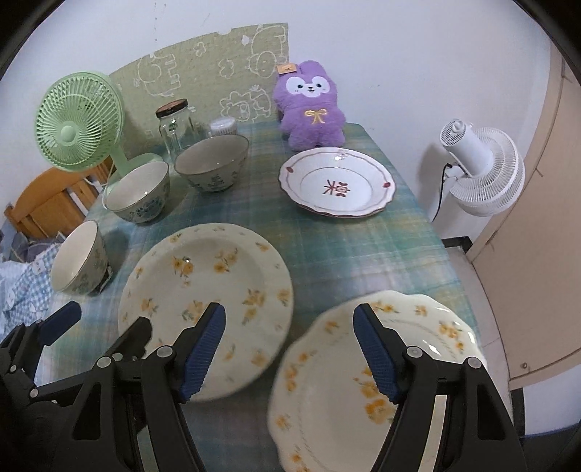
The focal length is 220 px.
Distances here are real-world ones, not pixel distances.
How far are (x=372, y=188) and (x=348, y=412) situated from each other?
1.000 ft

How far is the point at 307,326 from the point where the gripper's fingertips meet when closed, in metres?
0.102

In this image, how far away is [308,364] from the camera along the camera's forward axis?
17.5 centimetres

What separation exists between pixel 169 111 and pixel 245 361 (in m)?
0.441

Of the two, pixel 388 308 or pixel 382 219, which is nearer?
pixel 388 308

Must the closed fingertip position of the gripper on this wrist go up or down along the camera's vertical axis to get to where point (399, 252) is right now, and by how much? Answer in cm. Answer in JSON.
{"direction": "up", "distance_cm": 3.2}

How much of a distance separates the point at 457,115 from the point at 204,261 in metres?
0.807

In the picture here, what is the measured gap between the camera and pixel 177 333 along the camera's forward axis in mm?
212

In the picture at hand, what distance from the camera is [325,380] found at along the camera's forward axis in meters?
0.173

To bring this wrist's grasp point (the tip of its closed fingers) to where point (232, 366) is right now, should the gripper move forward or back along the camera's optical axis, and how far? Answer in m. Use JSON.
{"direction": "forward", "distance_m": 0.040}

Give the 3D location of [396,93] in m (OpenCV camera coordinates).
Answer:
(0.287, -0.414, 0.442)

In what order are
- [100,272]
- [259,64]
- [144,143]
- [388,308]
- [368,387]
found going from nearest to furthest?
[368,387] < [388,308] < [100,272] < [259,64] < [144,143]

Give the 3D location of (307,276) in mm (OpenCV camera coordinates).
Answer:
(21, 32, 256)

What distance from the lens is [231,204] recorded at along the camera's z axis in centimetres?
34.0

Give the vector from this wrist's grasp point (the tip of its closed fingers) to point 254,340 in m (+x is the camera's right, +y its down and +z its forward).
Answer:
(-0.032, 0.045, 0.056)

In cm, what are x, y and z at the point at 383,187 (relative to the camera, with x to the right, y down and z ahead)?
(14.2, -9.1, 30.6)

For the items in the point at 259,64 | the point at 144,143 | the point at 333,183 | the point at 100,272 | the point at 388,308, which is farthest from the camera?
the point at 144,143

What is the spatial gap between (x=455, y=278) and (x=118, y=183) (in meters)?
0.553

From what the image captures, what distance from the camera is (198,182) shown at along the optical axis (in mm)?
301

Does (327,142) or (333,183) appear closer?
(333,183)

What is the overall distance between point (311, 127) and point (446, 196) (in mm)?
459

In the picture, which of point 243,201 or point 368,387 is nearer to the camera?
point 368,387

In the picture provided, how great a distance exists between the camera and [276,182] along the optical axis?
1.195ft

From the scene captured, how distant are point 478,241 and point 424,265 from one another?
1.139 meters

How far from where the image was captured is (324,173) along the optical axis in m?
0.362

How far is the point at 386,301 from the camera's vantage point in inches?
7.73

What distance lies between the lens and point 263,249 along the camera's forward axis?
9.57 inches
